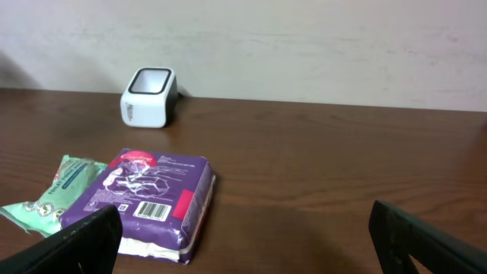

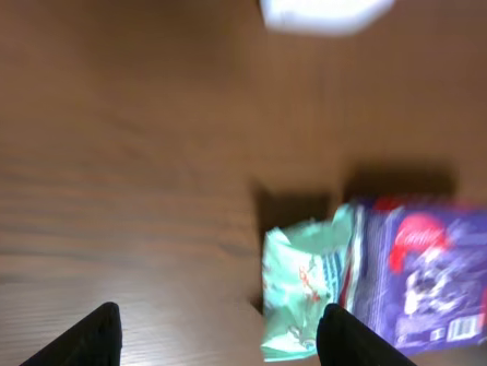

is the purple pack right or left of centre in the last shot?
right
